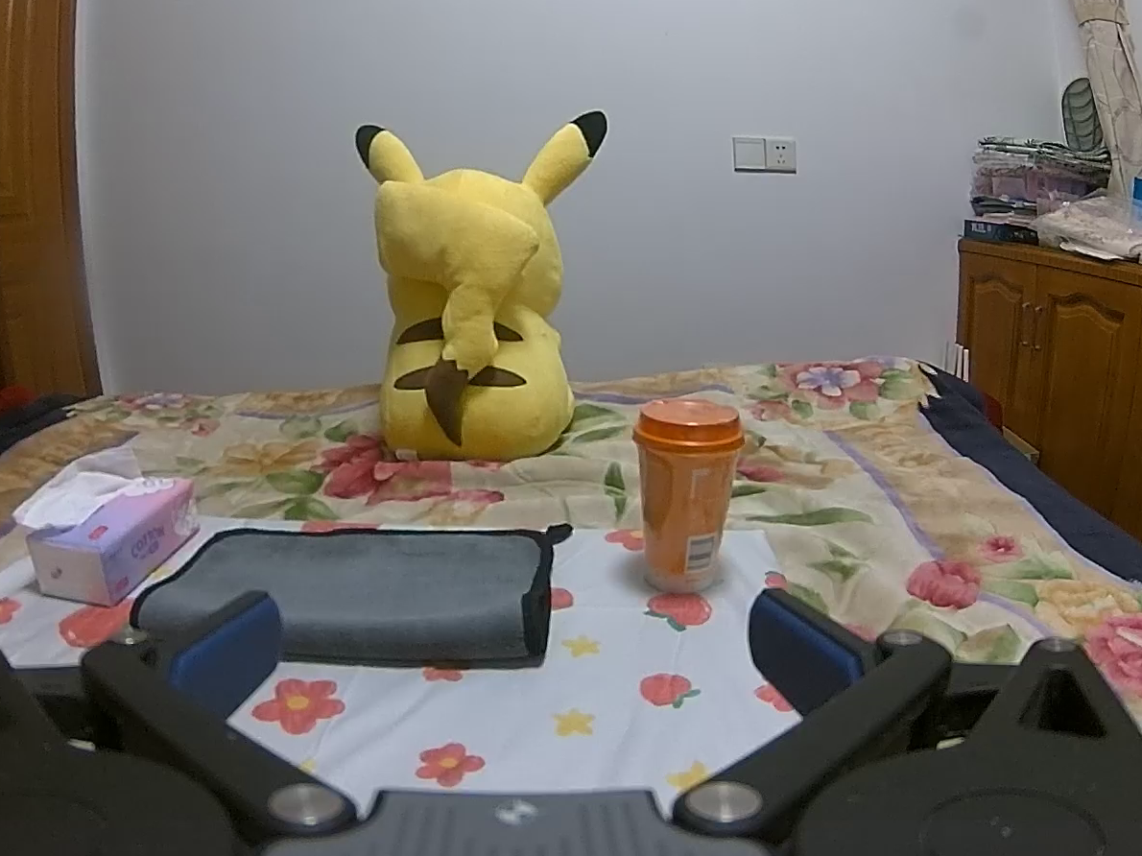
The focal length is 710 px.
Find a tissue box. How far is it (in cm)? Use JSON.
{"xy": [96, 559], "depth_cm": 47.3}
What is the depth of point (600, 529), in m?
0.66
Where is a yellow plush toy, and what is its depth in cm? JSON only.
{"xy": [469, 256], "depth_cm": 75.9}
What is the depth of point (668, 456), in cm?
47.4
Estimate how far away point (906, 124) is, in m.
1.55
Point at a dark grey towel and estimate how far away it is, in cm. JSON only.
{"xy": [363, 598], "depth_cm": 48.5}
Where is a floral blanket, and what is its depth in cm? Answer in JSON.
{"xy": [886, 529], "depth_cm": 60.8}
